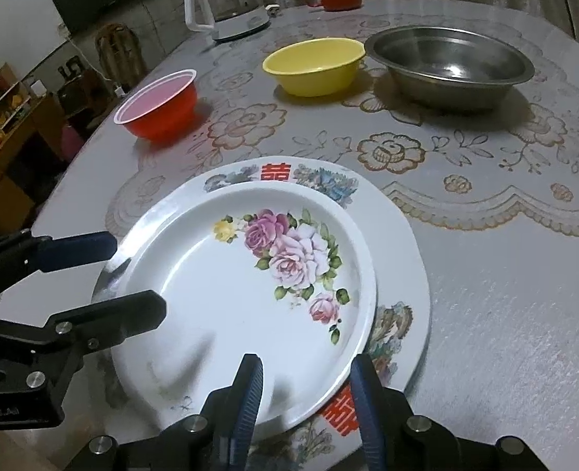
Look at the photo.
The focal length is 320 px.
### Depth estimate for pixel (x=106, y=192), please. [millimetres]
336 mm.

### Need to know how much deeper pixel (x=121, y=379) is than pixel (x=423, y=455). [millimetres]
87 mm.

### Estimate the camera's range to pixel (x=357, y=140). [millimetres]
268 mm.

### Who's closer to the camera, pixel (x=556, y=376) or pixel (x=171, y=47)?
Pixel (x=556, y=376).

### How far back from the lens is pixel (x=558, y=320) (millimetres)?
136 mm.

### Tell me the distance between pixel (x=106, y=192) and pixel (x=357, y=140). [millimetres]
285 mm.

